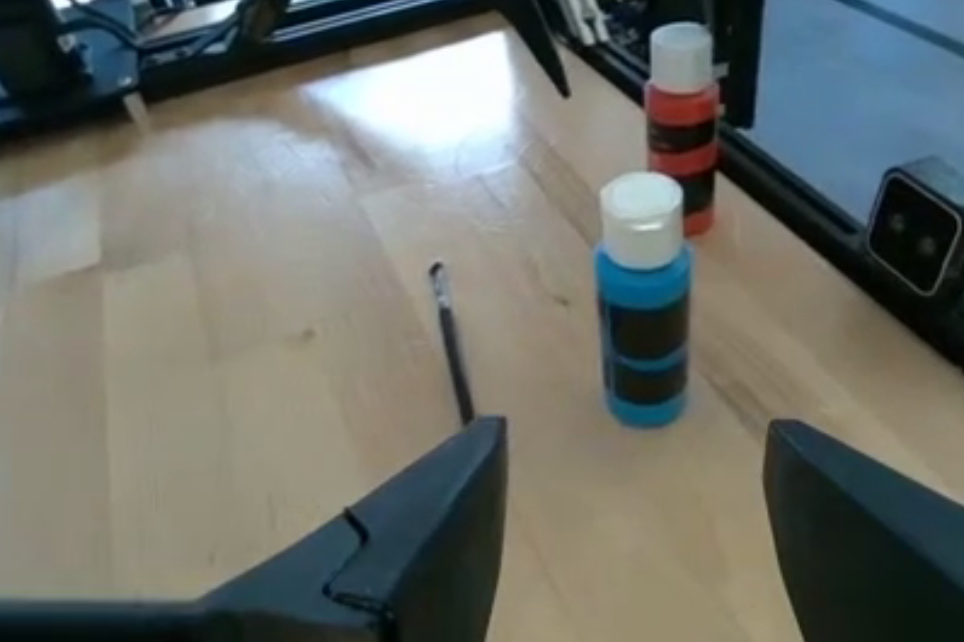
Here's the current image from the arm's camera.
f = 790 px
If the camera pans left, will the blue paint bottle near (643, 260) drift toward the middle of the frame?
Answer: no
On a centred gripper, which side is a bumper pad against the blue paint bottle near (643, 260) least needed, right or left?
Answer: left
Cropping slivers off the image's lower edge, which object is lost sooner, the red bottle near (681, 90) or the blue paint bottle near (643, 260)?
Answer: the blue paint bottle
